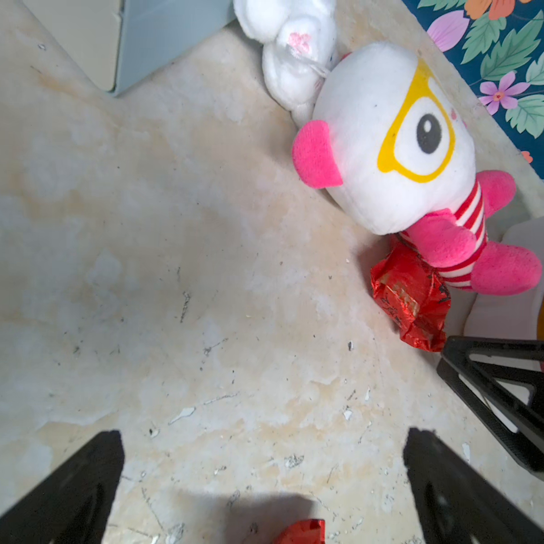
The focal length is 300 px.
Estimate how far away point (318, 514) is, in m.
0.199
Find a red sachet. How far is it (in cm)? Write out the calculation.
Location: (409, 289)
Endpoints: (387, 313), (440, 276)
Size in the image = sqrt((440 - 387)^2 + (313 - 276)^2) = 65 px
True size ≈ 5.0 cm
Distance from the camera = focal length * true size / size in the image = 300 * 5.0 / 65 = 23.1 cm
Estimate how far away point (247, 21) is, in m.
0.179
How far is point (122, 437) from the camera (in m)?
0.150
